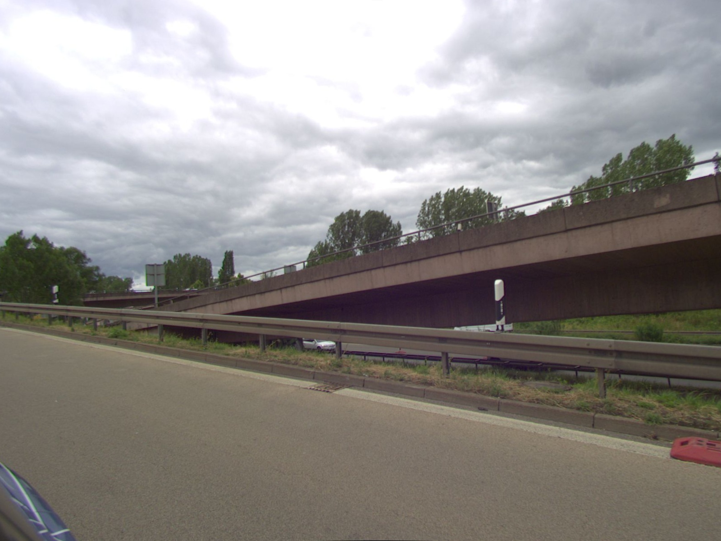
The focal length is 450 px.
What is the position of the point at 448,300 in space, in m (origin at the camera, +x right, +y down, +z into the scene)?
(3.54, 1.14, 17.77)

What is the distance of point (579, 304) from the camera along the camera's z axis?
561 inches

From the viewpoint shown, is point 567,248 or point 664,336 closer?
point 567,248

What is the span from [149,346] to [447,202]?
7259 centimetres

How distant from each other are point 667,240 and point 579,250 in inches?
70.7

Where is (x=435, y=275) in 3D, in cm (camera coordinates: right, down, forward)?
(227, 15, 1337)

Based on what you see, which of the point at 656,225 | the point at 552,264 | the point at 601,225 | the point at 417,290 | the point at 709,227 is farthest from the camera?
the point at 417,290

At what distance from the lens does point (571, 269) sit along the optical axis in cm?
1299

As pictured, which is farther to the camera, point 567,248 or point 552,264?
point 552,264

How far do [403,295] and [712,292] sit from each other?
9.63m

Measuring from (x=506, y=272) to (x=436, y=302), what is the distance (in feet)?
18.0

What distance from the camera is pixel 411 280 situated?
1404 cm

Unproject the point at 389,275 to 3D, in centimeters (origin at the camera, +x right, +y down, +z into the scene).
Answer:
(97, 14, 1464)

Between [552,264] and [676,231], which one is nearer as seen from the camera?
[676,231]

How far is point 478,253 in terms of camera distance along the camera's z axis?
12298 mm

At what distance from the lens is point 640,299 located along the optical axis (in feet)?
42.9

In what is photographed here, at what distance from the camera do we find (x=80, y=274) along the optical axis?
44829 millimetres

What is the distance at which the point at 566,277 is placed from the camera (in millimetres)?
14548

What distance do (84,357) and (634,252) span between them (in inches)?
506

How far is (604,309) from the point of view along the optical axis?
13.7 metres

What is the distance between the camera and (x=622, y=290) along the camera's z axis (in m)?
13.4

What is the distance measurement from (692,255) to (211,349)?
29.9m

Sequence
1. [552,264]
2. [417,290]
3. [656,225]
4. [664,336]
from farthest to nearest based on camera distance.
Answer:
1. [664,336]
2. [417,290]
3. [552,264]
4. [656,225]
